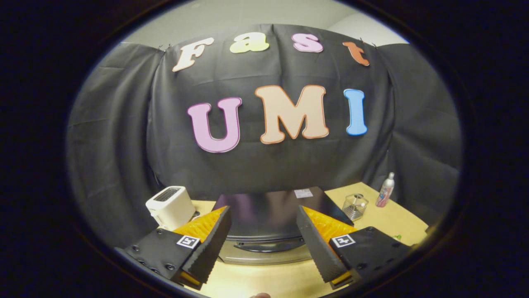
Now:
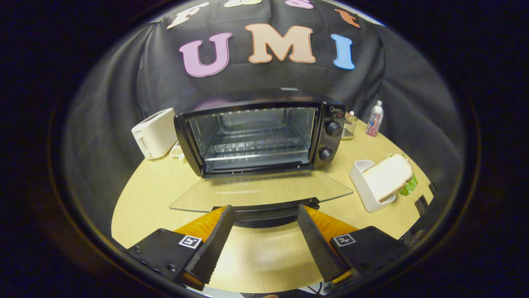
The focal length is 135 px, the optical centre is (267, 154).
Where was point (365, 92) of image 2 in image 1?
[376, 154]
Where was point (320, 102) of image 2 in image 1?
hidden
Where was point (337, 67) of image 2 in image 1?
[350, 135]
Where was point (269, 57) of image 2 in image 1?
[282, 135]
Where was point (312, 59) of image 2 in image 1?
[325, 132]
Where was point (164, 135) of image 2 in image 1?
[180, 215]
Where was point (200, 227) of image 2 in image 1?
on the gripper
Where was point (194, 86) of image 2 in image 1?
[206, 161]
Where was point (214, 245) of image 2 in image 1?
on the gripper
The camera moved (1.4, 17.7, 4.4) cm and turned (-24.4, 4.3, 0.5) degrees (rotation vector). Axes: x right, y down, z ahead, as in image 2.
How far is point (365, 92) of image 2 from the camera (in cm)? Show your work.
Same point in image 1: (376, 154)
Lens distortion: too large to triangulate
Depth by eye ≈ 62.9 cm
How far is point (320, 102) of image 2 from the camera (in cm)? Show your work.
Same point in image 1: hidden, so can't triangulate
Depth by eye ≈ 21.0 cm
